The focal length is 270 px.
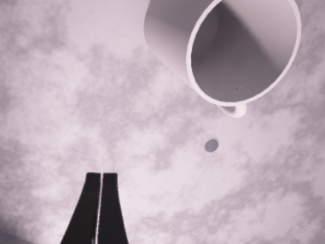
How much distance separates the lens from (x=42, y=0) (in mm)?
234

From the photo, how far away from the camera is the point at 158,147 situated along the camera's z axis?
351 millimetres

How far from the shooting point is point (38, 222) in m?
0.347

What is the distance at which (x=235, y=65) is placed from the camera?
25.3cm

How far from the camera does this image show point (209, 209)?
1.428 feet

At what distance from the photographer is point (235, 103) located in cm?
21.0

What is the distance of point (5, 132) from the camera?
0.912ft
